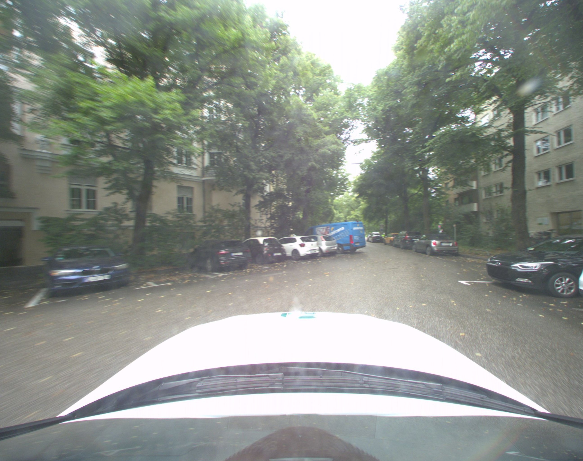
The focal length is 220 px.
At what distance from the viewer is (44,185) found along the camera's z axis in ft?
42.3

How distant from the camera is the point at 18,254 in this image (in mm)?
19664

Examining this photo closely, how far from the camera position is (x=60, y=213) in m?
13.3

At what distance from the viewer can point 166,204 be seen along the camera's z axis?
17.3m

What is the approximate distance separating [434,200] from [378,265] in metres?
28.7

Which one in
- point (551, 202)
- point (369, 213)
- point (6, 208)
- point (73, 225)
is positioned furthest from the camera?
point (369, 213)

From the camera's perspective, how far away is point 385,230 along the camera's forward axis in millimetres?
39523

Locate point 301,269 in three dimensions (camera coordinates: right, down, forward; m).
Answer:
(0.27, 1.65, 9.16)

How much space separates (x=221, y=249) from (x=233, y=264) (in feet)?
2.67

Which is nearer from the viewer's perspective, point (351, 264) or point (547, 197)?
point (351, 264)

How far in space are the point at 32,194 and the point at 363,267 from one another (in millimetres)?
18707

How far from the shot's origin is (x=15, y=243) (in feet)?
63.9

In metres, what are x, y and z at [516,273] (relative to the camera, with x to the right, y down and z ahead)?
(5.63, 1.11, 5.57)

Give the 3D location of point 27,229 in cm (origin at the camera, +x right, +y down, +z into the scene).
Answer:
(-1891, 5, 1539)

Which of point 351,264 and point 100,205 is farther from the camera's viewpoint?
point 100,205

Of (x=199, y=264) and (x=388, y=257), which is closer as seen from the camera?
(x=199, y=264)

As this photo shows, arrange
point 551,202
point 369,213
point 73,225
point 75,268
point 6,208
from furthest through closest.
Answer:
point 369,213 → point 551,202 → point 6,208 → point 73,225 → point 75,268

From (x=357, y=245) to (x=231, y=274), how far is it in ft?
32.0

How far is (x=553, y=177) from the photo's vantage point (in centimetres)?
1793

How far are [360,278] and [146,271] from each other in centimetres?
998

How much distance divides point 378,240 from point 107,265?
32.9 meters

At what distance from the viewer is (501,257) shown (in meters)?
6.13

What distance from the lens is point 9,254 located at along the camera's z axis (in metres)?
17.7
